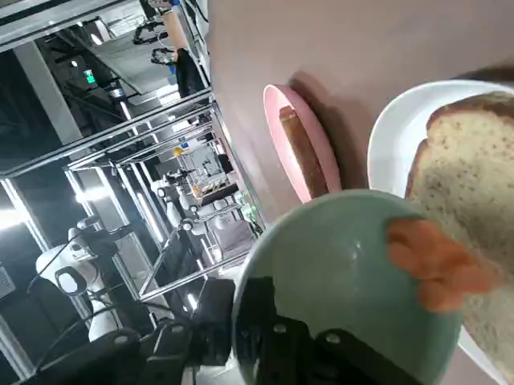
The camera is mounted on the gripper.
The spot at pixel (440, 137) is 2.5 centimeters above the work surface.
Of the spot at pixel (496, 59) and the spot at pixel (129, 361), the spot at pixel (129, 361) is higher.
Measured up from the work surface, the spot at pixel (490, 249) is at 2.4 centimeters.
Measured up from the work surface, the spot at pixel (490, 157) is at 2.3 centimeters.
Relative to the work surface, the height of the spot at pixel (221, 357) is 15.2 centimeters.
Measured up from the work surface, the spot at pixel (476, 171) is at 2.4 centimeters.
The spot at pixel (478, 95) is 1.6 centimeters above the work surface.
